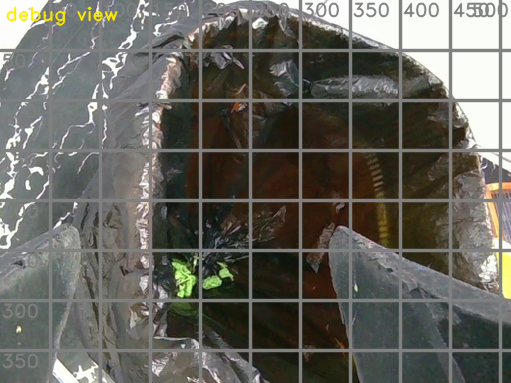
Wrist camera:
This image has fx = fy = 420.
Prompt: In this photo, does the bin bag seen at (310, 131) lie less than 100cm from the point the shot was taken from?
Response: yep

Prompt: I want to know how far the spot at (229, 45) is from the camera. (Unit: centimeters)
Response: 27.9cm

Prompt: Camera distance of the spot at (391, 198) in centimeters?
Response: 37.8cm

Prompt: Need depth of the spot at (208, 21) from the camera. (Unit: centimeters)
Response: 25.3cm

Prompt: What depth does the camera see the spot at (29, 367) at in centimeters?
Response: 10.2cm

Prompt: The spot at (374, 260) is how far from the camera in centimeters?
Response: 11.4cm

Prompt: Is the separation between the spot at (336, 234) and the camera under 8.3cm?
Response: nope

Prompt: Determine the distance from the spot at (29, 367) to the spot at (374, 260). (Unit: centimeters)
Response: 9.4cm

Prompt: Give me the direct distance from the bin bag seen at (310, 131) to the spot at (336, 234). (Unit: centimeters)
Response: 25.4cm

